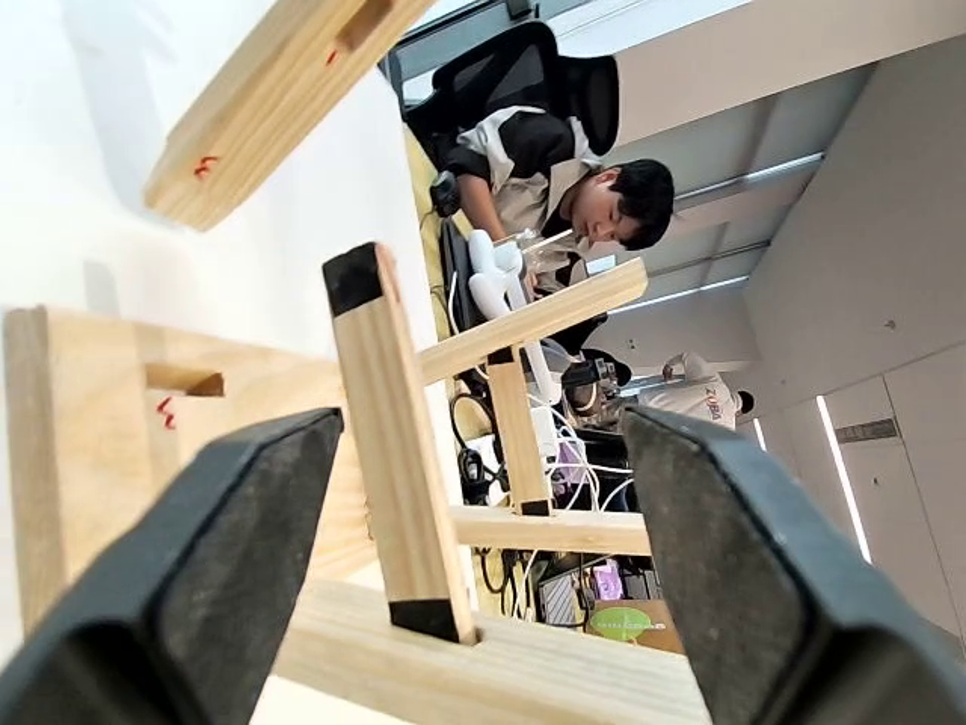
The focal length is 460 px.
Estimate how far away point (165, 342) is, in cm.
18.7
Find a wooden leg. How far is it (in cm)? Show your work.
Position in the image: (414, 532)
Edges: (352, 250), (435, 634)
Apparent size = √((435 - 352)² + (634 - 250)²) = 393 px
Actual size ≈ 11.9 cm
Depth = focal length · actual size / apparent size = 460 · 11.9 / 393 = 13.9 cm
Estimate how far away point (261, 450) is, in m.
0.07
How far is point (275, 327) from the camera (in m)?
0.29
